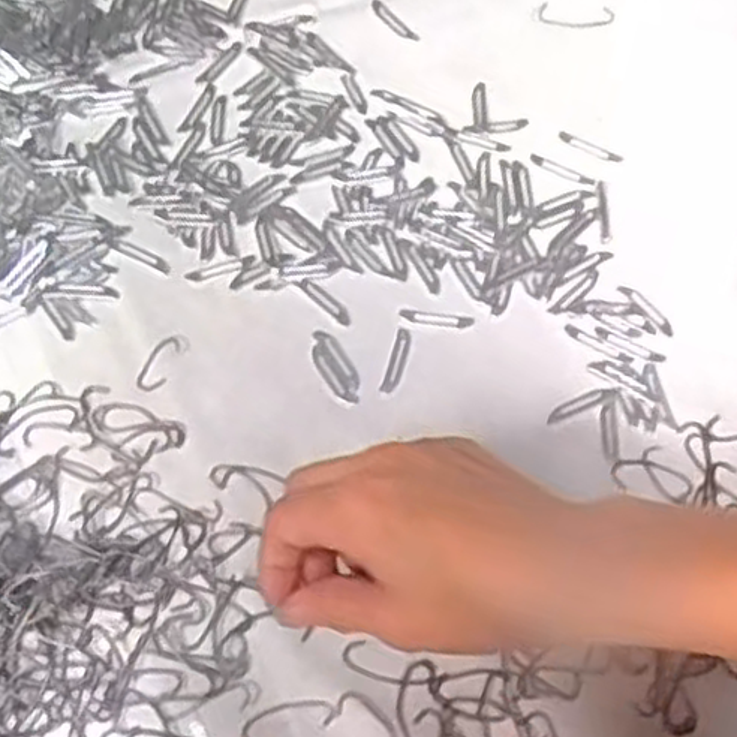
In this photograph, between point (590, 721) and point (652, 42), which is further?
point (652, 42)

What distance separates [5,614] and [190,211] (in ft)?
0.676

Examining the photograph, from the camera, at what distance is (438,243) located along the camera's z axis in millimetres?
497

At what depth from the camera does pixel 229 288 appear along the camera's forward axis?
486mm

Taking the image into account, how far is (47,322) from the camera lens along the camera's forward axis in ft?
1.553

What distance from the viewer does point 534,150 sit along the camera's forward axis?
0.521m

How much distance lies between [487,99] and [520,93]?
0.018 m

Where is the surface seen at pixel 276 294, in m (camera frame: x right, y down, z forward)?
(-0.044, -0.035, 0.483)

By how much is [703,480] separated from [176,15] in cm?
35.9

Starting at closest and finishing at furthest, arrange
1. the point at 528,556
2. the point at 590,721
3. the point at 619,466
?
1. the point at 528,556
2. the point at 590,721
3. the point at 619,466

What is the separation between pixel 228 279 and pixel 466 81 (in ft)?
0.549

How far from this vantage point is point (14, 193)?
1.627 ft

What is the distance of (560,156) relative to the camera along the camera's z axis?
20.46 inches

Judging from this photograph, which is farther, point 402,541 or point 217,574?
point 217,574

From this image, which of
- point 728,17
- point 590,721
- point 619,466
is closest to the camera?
point 590,721

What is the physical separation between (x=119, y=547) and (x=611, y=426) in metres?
0.223

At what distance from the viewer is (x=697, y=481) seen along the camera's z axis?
0.454 metres

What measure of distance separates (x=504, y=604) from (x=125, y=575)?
178 millimetres

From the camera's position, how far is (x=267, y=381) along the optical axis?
465 millimetres

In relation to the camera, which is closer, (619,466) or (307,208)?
(619,466)

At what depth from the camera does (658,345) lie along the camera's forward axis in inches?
18.88

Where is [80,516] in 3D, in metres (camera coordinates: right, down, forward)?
(-0.123, 0.063, 0.434)

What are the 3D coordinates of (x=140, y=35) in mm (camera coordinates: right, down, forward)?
(-122, -178, 543)
